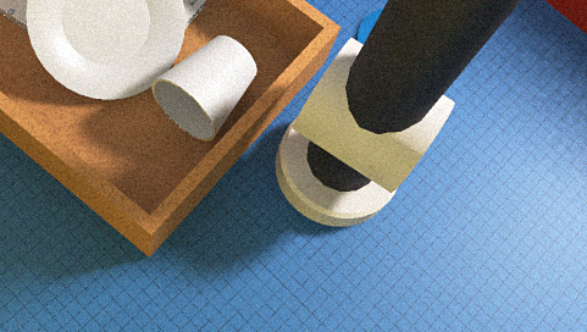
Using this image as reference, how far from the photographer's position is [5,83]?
28.84 inches

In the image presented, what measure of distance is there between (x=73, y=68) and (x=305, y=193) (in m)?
0.270

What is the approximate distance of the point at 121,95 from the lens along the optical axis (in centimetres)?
74.3

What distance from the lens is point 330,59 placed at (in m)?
0.833

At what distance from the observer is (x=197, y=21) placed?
2.658 ft

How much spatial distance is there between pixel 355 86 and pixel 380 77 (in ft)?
0.128

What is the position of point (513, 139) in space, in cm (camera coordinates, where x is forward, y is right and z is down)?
(84.1, 24.7, -3.0)

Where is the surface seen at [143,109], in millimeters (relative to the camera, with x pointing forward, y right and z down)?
(754, -160, -61)

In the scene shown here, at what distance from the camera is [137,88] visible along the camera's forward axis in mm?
750

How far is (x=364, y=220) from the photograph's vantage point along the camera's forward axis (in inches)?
29.59

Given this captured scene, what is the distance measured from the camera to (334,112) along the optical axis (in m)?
0.617

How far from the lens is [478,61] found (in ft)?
2.867

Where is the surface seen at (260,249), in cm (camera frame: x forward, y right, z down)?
(72.8, -3.4, 8.5)

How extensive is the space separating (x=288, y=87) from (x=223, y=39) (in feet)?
0.270

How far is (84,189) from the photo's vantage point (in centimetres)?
66.5
